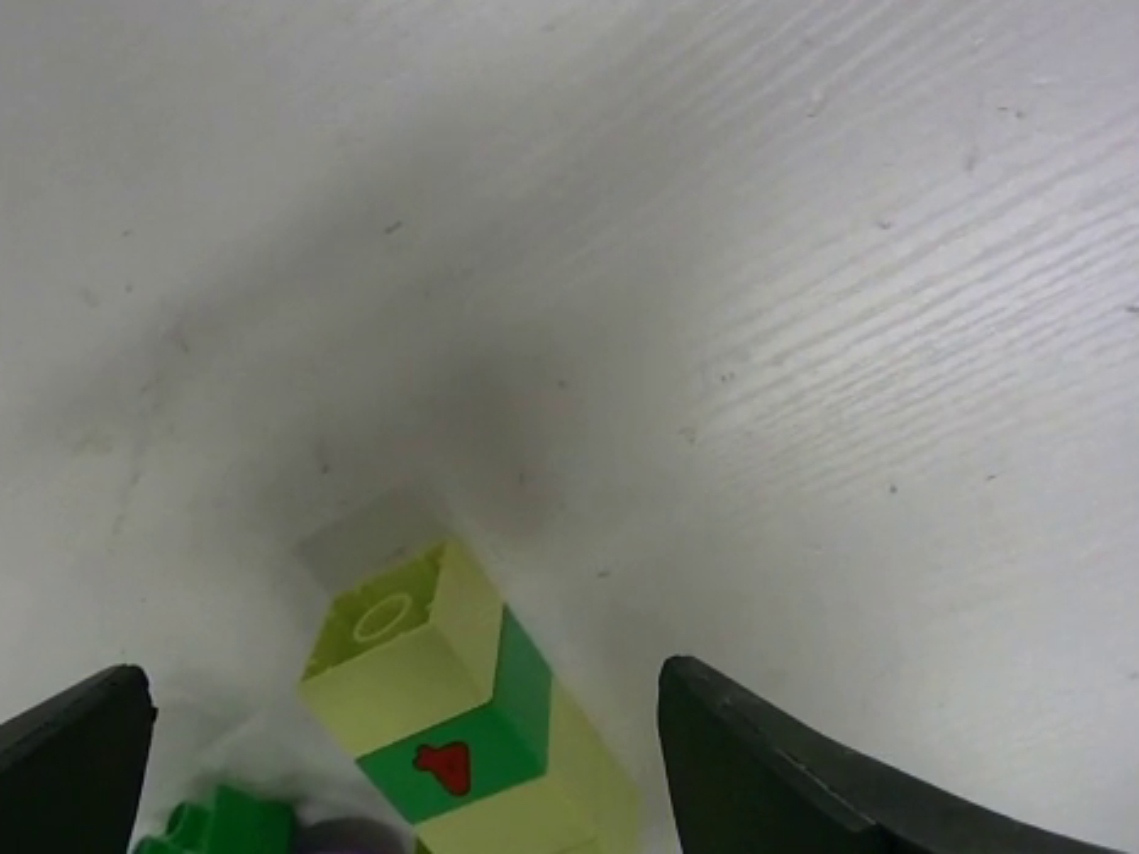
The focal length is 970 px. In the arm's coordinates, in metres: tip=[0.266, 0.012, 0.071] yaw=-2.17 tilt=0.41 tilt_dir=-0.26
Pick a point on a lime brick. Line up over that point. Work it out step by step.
Lime brick: pixel (401, 660)
Spot straight below the gripper: (429, 594)
Error right in the image ≈ -0.004 m
Error up in the image ≈ -0.009 m
Image right, in the arm's axes = (cos(yaw), sin(yaw)) = (cos(-2.17), sin(-2.17)) = (-0.564, -0.826)
Image up, in the arm's axes = (-sin(yaw), cos(yaw)) = (0.826, -0.564)
Move = error right × image right + error up × image up = -0.004 × (-0.564, -0.826) + (-0.009) × (0.826, -0.564) = (-0.005, 0.008) m
New position = tip + move = (0.266, 0.012) + (-0.005, 0.008) = (0.261, 0.020) m
Length of the move = √((-0.005)² + 0.008²) = 0.009 m
Lined up before the move (within 0.02 m)? 0.009 < 0.02, so yes
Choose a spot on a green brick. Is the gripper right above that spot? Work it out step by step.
Green brick: pixel (506, 733)
Spot straight below the gripper: (429, 594)
Error right in the image ≈ 0.015 m
Error up in the image ≈ -0.024 m
Image right, in the arm's axes = (cos(yaw), sin(yaw)) = (cos(-2.17), sin(-2.17)) = (-0.564, -0.826)
Image up, in the arm's axes = (-sin(yaw), cos(yaw)) = (0.826, -0.564)
Move = error right × image right + error up × image up = 0.015 × (-0.564, -0.826) + (-0.024) × (0.826, -0.564) = (-0.028, 0.001) m
New position = tip + move = (0.266, 0.012) + (-0.028, 0.001) = (0.238, 0.013) m
Length of the move = √((-0.028)² + 0.001²) = 0.028 m
Lined up (within 0.02 m)? 0.028 ≥ 0.02, so no
